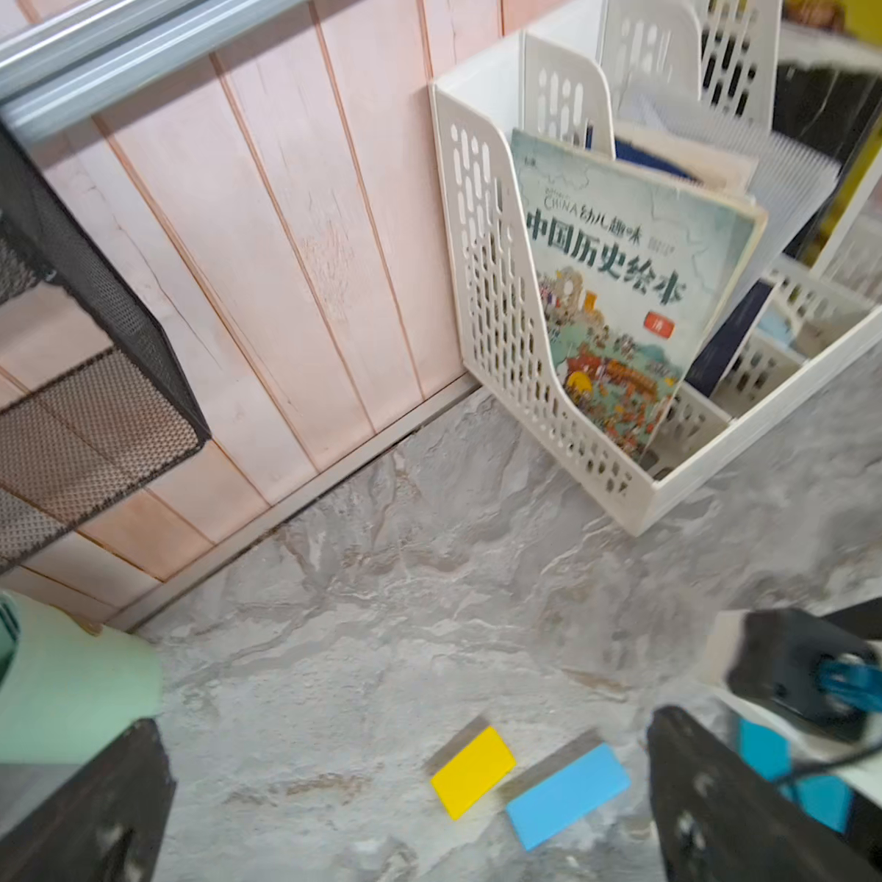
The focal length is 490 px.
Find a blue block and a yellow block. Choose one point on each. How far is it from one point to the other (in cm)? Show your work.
Blue block: pixel (594, 776), depth ≈ 35.1 cm
Yellow block: pixel (481, 764), depth ≈ 36.7 cm
Gap across the image ≈ 7.8 cm
Depth gap = 36.7 - 35.1 = 1.6 cm
Distance = √(gap across the image² + depth gap²) = √(7.8² + 1.6²) = 8.0 cm
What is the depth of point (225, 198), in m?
0.342
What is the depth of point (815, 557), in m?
0.399
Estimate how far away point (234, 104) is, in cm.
31.2
